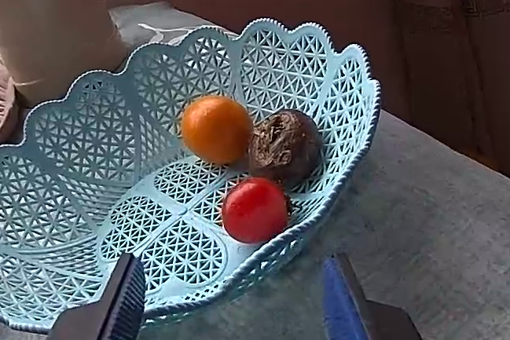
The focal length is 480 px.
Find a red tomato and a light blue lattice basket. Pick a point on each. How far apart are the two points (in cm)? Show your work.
Red tomato: at (254, 210), depth ≈ 20.1 cm
Light blue lattice basket: at (100, 178), depth ≈ 29.1 cm
Offset across the image ≈ 9.0 cm
Depth offset = 29.1 - 20.1 = 9.0 cm
Straight-line distance = √(offset across the image² + depth offset²) = √(9.0² + 9.0²) = 12.7 cm
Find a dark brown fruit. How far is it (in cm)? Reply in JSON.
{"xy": [284, 150], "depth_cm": 22.3}
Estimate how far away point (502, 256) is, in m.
0.155
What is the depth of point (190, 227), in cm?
23.9
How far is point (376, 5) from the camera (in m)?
0.925
